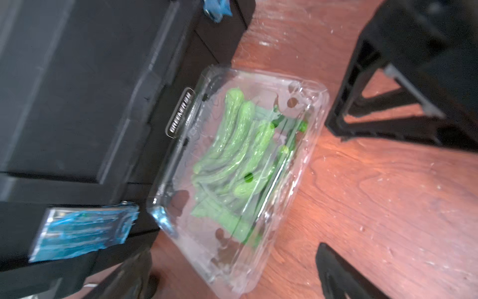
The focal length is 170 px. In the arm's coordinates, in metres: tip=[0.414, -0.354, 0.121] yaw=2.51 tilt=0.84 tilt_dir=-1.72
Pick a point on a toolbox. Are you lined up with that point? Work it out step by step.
Toolbox: pixel (77, 90)
Going straight down, the gripper lands at: (279, 224)
Error right in the picture ≈ -0.099 m
Error up in the picture ≈ 0.097 m
Picture right, in the arm's axes = (cos(yaw), sin(yaw)) = (cos(2.51), sin(2.51)) = (-0.807, 0.590)
Picture up, in the arm's axes = (-sin(yaw), cos(yaw)) = (-0.590, -0.807)
Move = error right × picture right + error up × picture up = -0.099 × (-0.807, 0.590) + 0.097 × (-0.590, -0.807) = (0.023, -0.137) m
Target = tip + move = (0.414, -0.354) + (0.023, -0.137) = (0.437, -0.491) m
Distance to move = √(0.023² + (-0.137)²) = 0.139 m
Lined up (within 0.02 m)? 0.139 ≥ 0.02, so no
